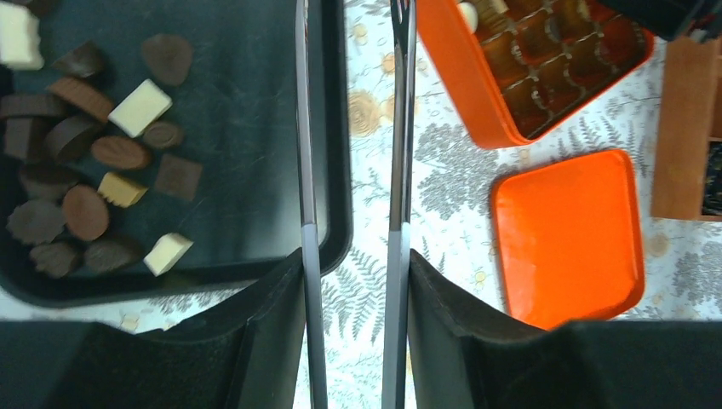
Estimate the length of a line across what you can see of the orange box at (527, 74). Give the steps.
Real span ≈ 17.2 cm
Endpoints: (439, 74), (627, 74)
Span in the image = 627 − 439 = 188 px
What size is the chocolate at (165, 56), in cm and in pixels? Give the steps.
Real span ≈ 3.3 cm
Endpoints: (162, 82), (169, 35)
Span in the image = √((169 − 162)² + (82 − 35)²) = 48 px
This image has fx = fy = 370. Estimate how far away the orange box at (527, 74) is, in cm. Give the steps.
Distance = focal length × real span ÷ span in the image = 370 × 17.2 ÷ 188 = 33.9 cm
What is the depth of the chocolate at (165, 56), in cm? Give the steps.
Distance = focal length × real span ÷ span in the image = 370 × 3.3 ÷ 48 = 25.4 cm
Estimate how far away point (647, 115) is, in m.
0.421
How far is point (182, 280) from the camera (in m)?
0.270
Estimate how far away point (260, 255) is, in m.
0.300
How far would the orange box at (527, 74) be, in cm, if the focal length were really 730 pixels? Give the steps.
Distance = focal length × real span ÷ span in the image = 730 × 17.2 ÷ 188 = 66.8 cm
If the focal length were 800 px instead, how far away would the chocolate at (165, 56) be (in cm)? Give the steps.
Distance = focal length × real span ÷ span in the image = 800 × 3.3 ÷ 48 = 55.0 cm
